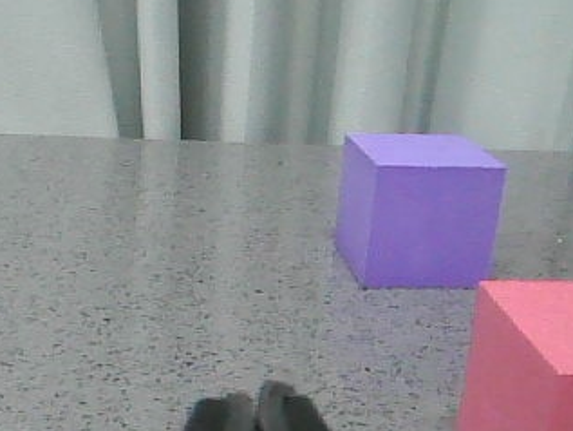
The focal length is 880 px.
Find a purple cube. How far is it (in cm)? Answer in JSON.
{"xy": [420, 198], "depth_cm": 39.9}
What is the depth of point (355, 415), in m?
0.308
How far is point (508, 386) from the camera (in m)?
0.250
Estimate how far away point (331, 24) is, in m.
0.665
